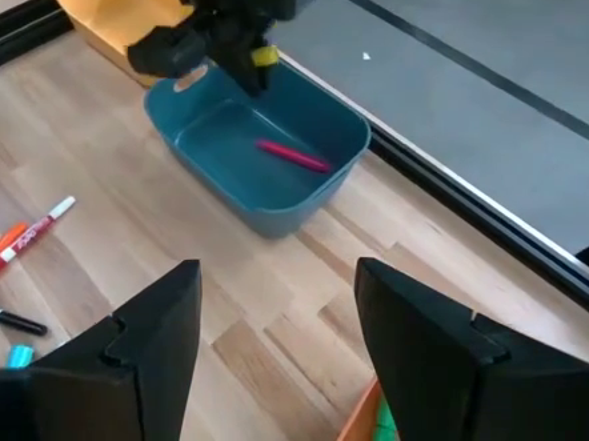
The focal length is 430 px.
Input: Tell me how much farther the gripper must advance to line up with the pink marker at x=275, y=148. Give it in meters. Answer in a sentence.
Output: The forward offset of the pink marker at x=275, y=148 from the gripper's fingertips along the gripper's axis is 0.380 meters.
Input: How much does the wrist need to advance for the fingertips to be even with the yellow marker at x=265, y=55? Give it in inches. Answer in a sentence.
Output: Only counting the approach direction, the yellow marker at x=265, y=55 is forward of the fingertip plane by 11.3 inches.
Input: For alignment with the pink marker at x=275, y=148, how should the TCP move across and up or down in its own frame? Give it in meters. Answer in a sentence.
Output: In the tool frame, pointing the fingers straight at the pink marker at x=275, y=148 calls for a shift of 0.026 meters to the right and 0.058 meters down.
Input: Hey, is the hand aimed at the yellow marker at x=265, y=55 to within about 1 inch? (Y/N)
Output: N
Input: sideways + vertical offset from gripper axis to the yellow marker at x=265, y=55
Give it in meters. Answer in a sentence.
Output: The in-plane displacement from the gripper axis to the yellow marker at x=265, y=55 amounts to 0.009 meters to the right and 0.044 meters up.
